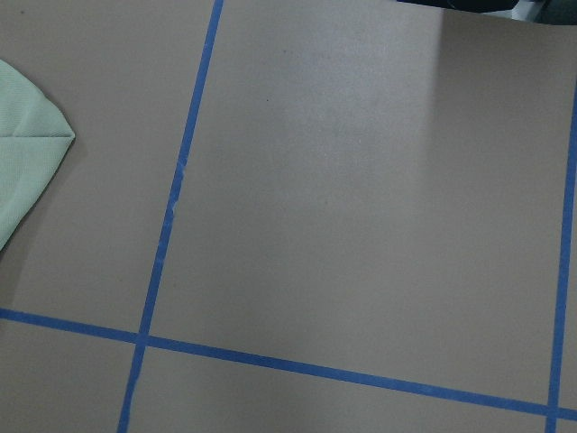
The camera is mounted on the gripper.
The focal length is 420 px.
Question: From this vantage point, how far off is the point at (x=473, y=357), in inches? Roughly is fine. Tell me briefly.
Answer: It's roughly 16 in from the lens.

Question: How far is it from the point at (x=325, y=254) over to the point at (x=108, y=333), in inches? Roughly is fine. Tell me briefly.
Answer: Just about 9 in.

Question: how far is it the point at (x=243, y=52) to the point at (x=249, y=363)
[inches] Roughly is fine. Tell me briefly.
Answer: Straight line: 13 in.

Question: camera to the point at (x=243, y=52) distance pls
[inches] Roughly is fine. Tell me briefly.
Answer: Around 18 in.

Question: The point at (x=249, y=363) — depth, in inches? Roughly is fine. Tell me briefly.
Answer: 16 in from the camera.

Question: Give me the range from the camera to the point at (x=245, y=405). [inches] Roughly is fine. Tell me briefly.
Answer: Depth: 16 in.

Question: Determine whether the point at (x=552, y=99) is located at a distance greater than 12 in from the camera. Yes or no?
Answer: Yes

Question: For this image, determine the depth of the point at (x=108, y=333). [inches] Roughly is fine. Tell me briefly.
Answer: The camera is 16 in from the point at (x=108, y=333).

